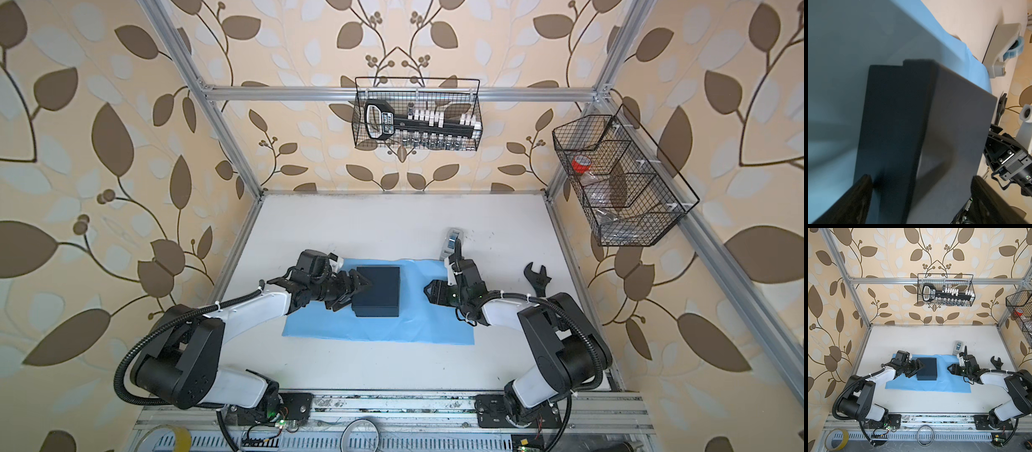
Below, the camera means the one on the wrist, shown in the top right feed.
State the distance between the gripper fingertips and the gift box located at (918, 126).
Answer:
1.9 inches away.
